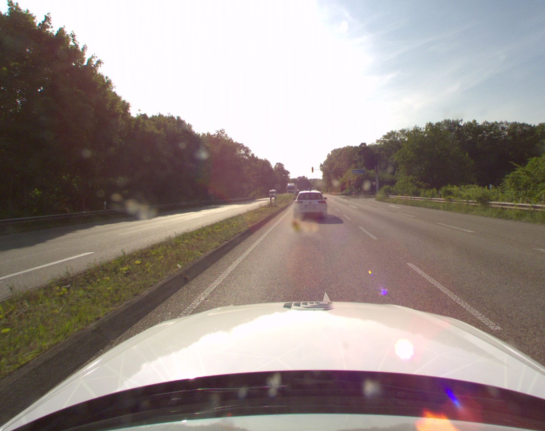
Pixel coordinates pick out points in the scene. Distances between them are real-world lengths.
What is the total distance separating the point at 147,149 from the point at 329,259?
108 ft

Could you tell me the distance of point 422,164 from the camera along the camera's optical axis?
39.9 meters

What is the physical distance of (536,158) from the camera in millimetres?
16573

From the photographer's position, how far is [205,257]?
6571mm

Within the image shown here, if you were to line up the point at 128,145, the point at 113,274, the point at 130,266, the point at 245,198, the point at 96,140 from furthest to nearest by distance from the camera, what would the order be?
the point at 245,198 > the point at 128,145 > the point at 96,140 > the point at 130,266 > the point at 113,274

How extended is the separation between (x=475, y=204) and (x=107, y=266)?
753 inches

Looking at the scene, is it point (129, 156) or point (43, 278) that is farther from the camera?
point (129, 156)

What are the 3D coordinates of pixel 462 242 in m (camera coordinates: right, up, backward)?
(5.33, -0.75, -8.02)

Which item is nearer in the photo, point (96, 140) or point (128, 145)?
point (96, 140)

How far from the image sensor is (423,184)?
38.3 metres

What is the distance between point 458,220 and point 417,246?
7638mm

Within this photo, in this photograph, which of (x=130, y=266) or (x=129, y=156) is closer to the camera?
(x=130, y=266)

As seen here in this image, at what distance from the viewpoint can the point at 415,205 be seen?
83.0 feet

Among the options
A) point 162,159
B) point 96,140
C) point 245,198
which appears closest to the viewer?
point 96,140

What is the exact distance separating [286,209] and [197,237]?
15.7 metres

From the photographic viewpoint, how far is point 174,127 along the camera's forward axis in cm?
4217

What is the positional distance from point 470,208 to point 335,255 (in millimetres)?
14484

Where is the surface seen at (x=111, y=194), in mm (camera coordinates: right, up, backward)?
(-16447, 2304, -33135)

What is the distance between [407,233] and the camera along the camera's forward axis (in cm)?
994

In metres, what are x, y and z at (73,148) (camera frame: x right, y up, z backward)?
(-14.35, 4.91, -23.38)

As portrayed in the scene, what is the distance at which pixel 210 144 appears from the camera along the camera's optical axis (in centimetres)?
5452

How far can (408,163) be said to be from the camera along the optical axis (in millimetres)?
43695

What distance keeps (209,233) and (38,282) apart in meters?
4.29
